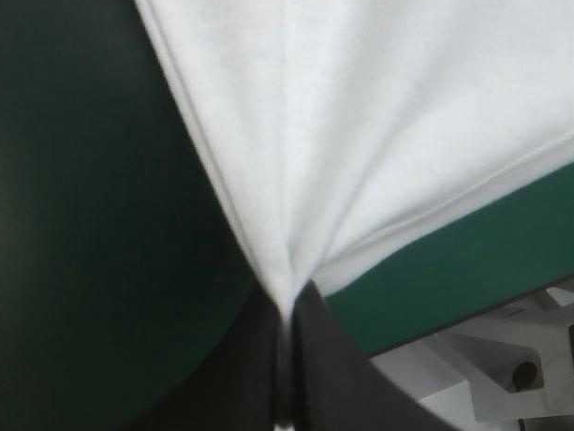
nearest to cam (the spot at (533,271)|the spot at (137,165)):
The spot at (137,165)
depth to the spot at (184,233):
15.6 cm
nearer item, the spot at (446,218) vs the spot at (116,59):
The spot at (116,59)
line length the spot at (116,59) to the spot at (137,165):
3.3 cm
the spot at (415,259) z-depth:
18.0 cm
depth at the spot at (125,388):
16.3 cm
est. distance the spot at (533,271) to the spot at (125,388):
16.6 cm
